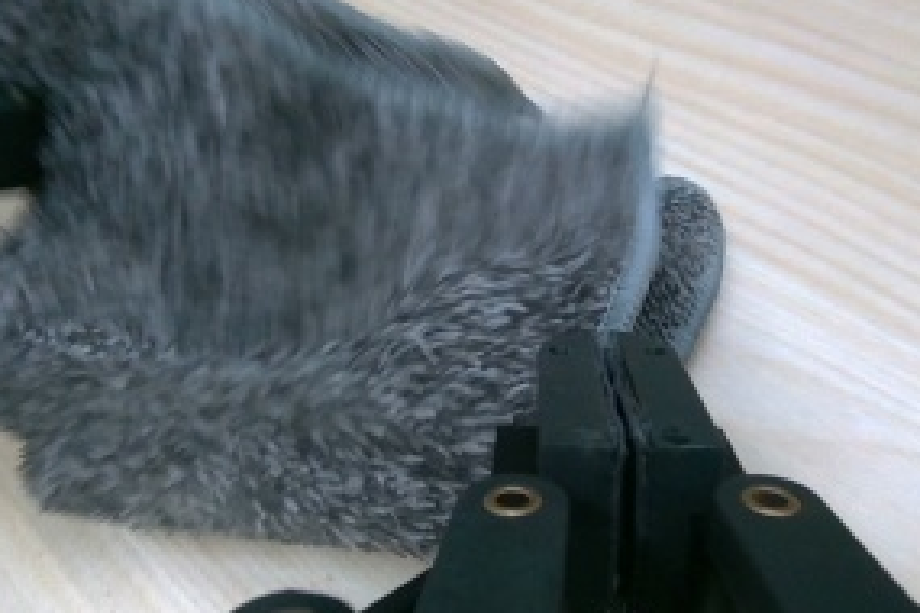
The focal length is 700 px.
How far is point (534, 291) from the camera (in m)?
0.161
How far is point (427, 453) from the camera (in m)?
0.152
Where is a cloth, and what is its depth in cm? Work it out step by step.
Location: (295, 279)
Edges: (13, 223), (617, 285)
Size in pixels = sqrt((617 - 13)**2 + (285 - 223)**2) = 607 px
Physical size ~ 13.0 cm
Distance = focal length * physical size / size in pixels = 700 * 13.0 / 607 = 15.0 cm
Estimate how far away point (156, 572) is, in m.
0.162
